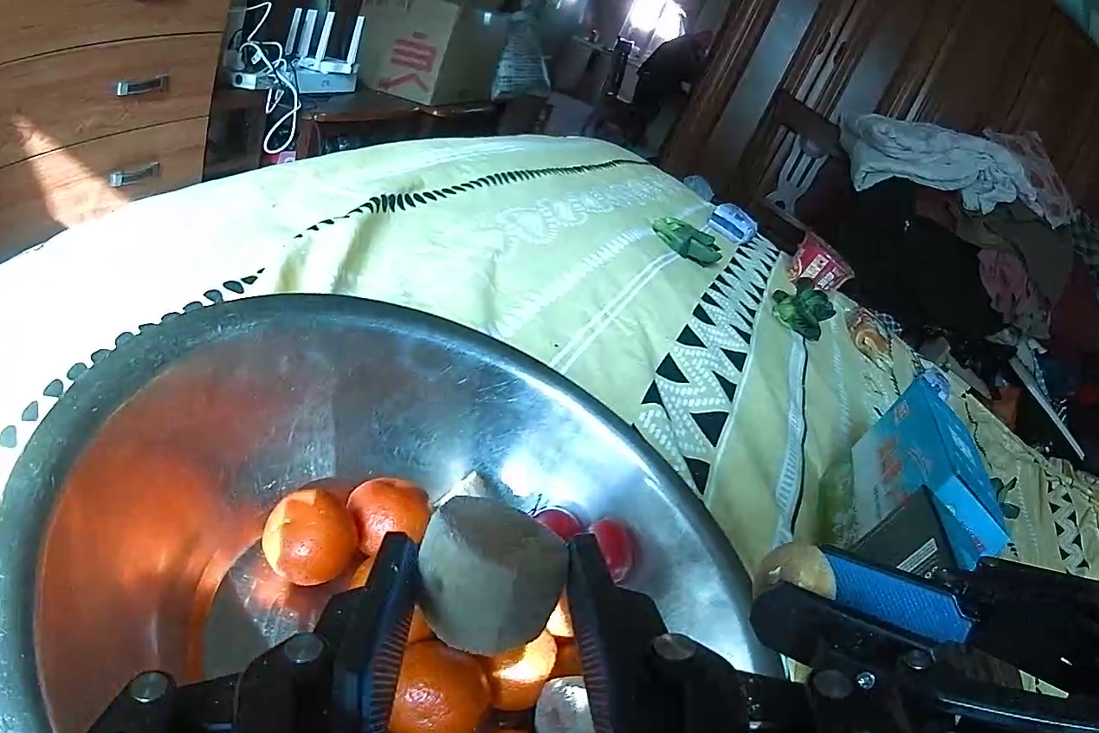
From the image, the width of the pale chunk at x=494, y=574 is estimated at 1.3 inches.
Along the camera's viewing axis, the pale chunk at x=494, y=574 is 3.9 inches out.
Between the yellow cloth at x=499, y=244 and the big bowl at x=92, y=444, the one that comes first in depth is the big bowl.
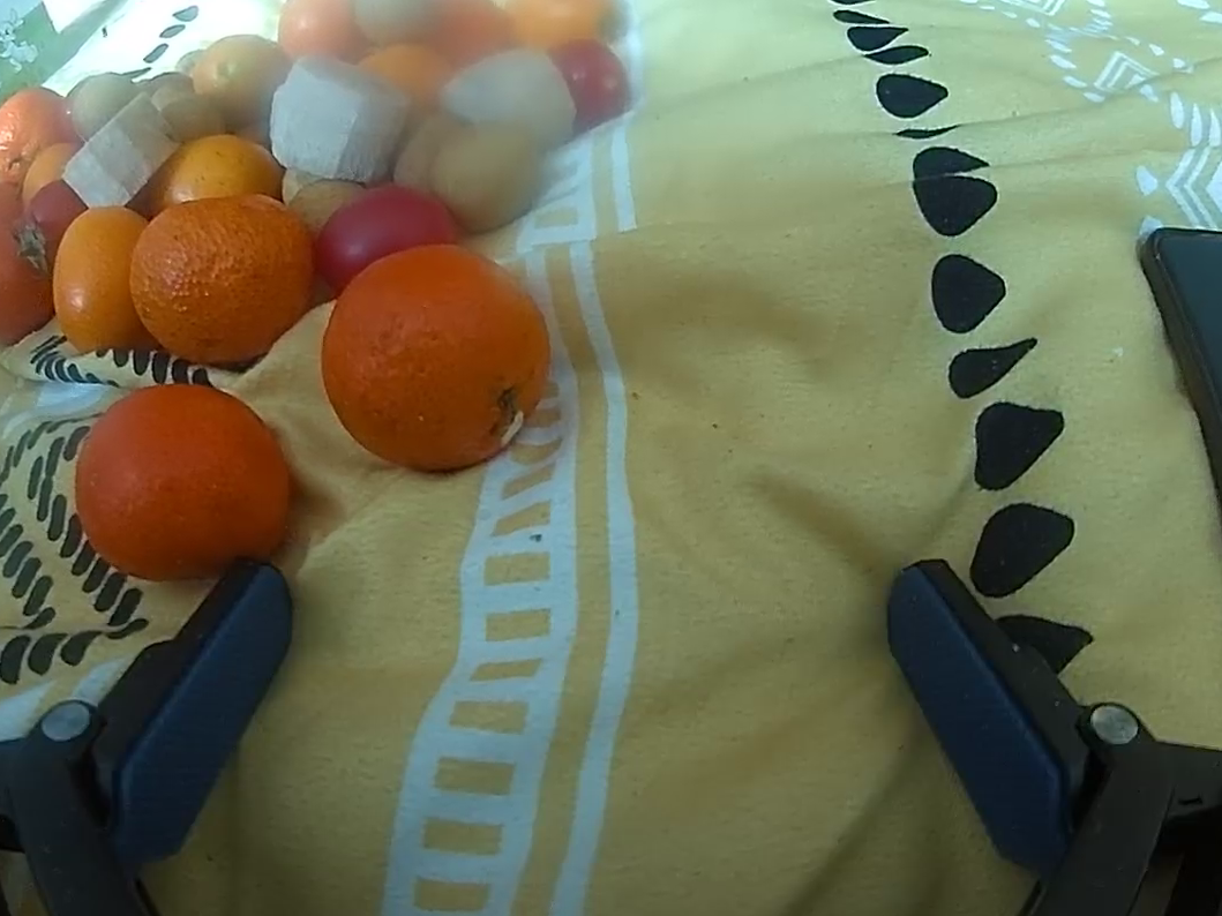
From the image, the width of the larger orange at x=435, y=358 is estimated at 1.5 inches.
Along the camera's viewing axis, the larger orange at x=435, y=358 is 4.2 inches out.
